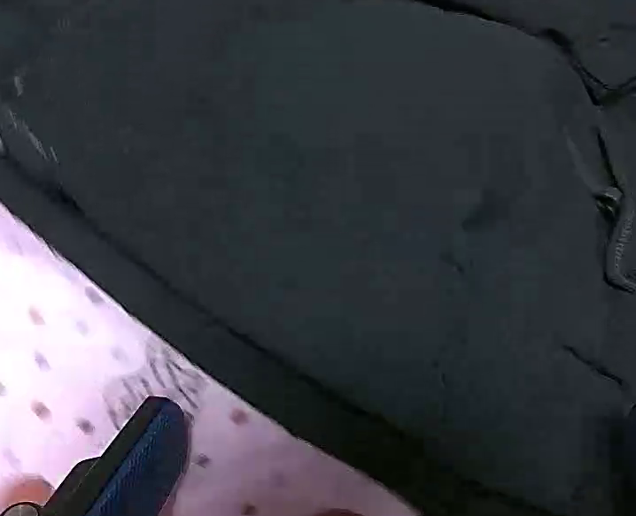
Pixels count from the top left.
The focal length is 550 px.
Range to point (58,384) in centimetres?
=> 13 centimetres.
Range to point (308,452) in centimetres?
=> 12 centimetres.
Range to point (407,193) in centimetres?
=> 14 centimetres.
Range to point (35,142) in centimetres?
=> 14 centimetres.
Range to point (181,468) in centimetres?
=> 11 centimetres.
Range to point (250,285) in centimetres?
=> 12 centimetres.
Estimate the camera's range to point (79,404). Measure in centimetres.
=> 12 centimetres.
